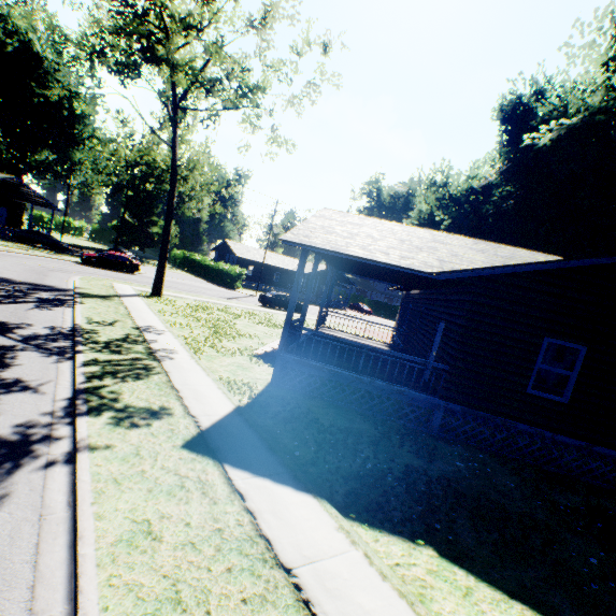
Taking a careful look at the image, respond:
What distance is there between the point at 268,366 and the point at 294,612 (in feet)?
30.8

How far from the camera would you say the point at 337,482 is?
6.32 m

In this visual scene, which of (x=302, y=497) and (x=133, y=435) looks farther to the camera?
(x=133, y=435)

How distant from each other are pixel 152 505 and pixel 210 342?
1014 centimetres

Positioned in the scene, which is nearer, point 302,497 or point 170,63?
point 302,497

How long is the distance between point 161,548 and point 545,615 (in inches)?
198

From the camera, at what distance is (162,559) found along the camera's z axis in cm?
369

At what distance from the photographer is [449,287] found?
12.7 metres

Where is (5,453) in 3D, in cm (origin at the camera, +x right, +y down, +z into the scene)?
(-446, 214, 483)

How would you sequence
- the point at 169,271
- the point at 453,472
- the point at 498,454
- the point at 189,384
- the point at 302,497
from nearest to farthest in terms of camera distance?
the point at 302,497, the point at 453,472, the point at 189,384, the point at 498,454, the point at 169,271

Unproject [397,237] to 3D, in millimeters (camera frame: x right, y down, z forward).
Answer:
(3171, -2518, 12567)

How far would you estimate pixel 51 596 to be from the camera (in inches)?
123

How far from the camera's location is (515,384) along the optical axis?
31.6 ft

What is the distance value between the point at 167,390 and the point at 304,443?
11.6ft

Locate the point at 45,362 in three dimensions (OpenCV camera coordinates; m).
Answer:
(-6.50, 1.37, 8.24)

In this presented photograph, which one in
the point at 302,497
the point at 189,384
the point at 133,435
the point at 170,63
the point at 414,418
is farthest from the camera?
the point at 170,63

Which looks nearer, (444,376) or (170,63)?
(444,376)

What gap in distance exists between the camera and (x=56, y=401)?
661cm

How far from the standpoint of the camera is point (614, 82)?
20602 mm

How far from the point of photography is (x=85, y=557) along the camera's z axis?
137 inches

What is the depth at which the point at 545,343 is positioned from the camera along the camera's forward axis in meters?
9.48

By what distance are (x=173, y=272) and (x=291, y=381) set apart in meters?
41.6

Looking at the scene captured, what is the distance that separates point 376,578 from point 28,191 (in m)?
50.1
